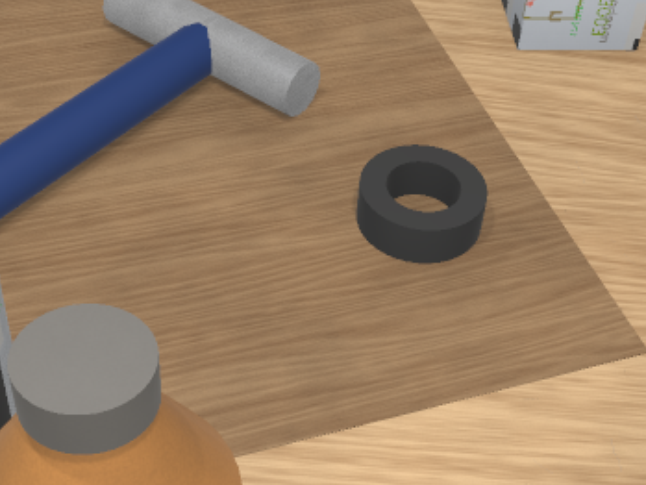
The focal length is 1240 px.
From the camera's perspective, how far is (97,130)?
0.535m

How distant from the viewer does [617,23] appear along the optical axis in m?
0.623

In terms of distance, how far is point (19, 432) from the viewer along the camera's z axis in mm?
266

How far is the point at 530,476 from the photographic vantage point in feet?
1.440
